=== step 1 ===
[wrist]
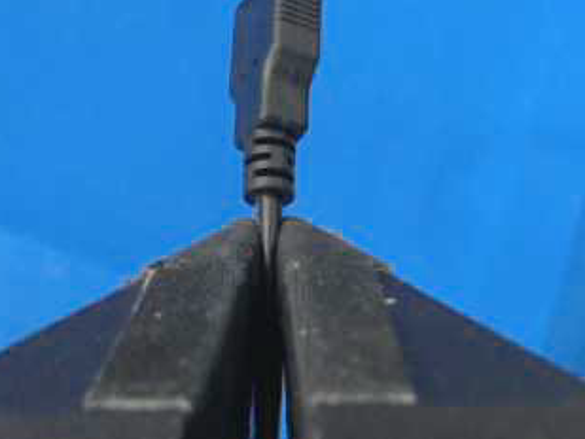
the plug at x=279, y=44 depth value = 142 millimeters
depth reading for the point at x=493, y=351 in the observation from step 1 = 106 millimeters
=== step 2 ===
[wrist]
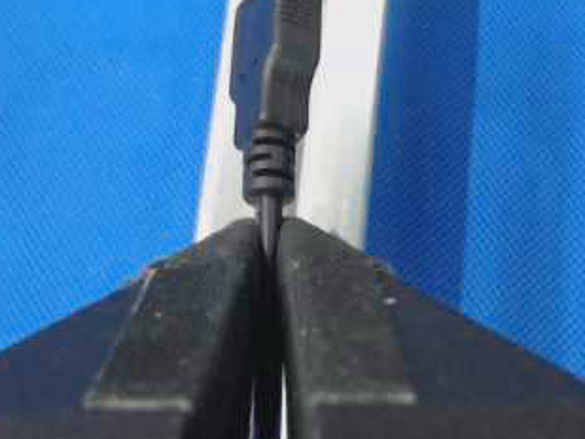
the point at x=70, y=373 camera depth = 96 millimeters
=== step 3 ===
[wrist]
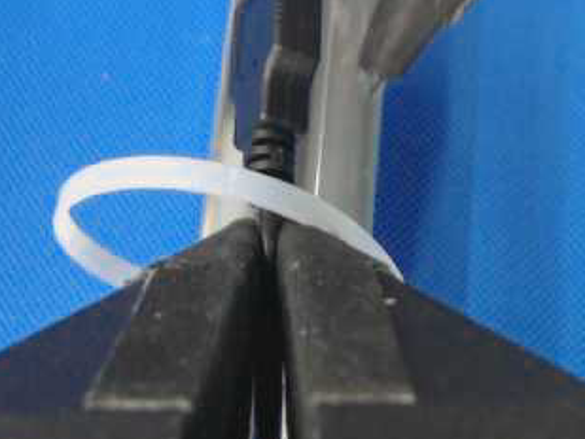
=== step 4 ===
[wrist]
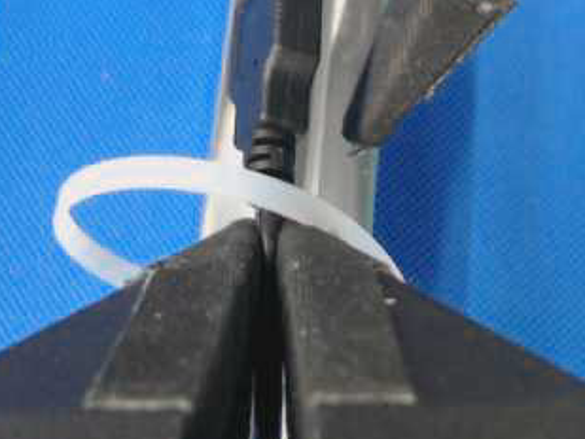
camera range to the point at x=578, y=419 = 89 millimeters
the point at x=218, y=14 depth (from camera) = 260 millimeters
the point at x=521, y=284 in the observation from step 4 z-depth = 242 millimeters
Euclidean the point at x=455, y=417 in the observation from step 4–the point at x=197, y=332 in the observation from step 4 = 28 millimeters
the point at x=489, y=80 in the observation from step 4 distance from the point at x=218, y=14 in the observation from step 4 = 59 millimeters
